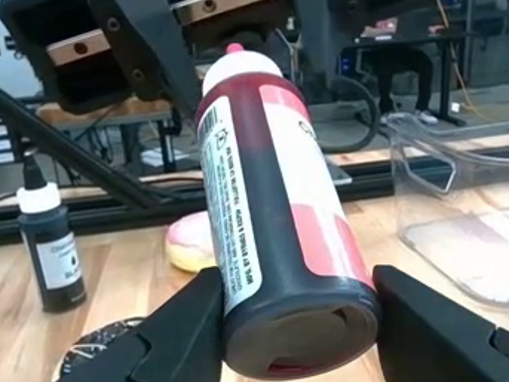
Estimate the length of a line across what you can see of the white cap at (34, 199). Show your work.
True size ≈ 2.7 cm
Opposite edges: (19, 202), (58, 195)
Size in pixels = sqrt((58 - 19)^2 + (202 - 195)^2) = 40 px
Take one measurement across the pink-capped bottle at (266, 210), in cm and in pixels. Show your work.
True size ≈ 2.9 cm
Opposite edges: (211, 217), (339, 202)
Size in pixels = sqrt((339 - 211)^2 + (217 - 202)^2) = 129 px
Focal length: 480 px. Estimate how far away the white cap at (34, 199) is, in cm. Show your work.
Distance from the camera = focal length * true size / size in pixels = 480 * 2.7 / 40 = 32.4 cm
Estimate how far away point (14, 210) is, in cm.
53.5
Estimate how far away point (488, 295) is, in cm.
33.9
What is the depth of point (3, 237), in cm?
49.5
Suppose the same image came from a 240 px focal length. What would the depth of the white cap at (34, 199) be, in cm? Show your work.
Distance from the camera = focal length * true size / size in pixels = 240 * 2.7 / 40 = 16.2 cm
